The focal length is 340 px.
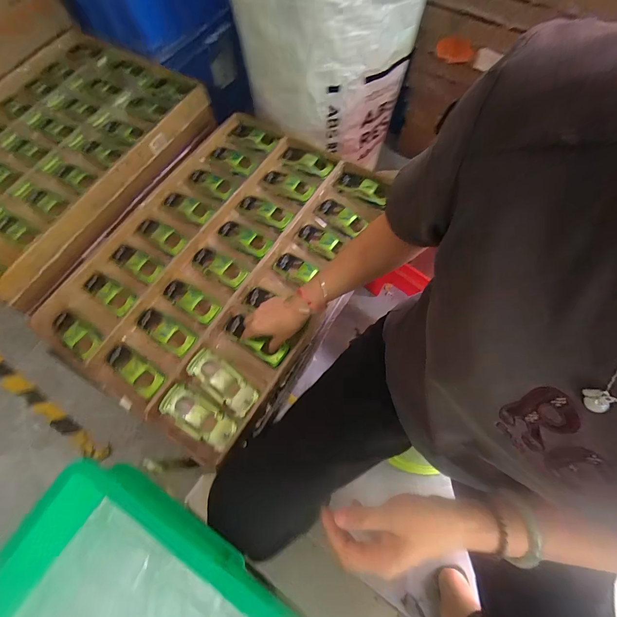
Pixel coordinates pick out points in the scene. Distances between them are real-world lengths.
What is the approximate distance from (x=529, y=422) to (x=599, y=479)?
0.05 metres

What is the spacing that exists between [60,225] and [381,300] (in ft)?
2.54

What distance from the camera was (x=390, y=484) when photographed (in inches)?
24.81

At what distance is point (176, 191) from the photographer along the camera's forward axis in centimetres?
76.3

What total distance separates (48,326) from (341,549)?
641mm

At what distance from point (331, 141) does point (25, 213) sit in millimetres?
690

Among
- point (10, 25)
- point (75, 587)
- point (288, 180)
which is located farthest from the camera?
point (10, 25)

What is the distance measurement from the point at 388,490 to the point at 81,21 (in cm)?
147.2

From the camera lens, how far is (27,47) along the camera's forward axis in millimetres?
890

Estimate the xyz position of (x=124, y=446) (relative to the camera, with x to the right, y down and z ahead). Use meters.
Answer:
(-0.477, 0.358, 0.893)

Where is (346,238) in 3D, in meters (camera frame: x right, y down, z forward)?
(0.077, -0.141, 0.696)

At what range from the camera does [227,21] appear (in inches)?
34.08

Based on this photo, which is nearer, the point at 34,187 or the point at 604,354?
the point at 604,354

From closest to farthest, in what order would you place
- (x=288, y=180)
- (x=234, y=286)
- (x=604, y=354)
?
(x=604, y=354) < (x=234, y=286) < (x=288, y=180)

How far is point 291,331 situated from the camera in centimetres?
55.2

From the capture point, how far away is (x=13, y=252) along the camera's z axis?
72.9 centimetres

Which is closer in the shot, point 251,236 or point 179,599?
point 179,599

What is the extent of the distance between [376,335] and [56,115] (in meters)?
0.99

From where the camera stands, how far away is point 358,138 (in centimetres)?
84.2

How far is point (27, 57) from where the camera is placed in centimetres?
90.5

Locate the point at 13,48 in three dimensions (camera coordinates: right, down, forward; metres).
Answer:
(-0.759, -0.669, 0.885)

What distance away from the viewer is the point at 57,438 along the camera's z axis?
35.21 inches
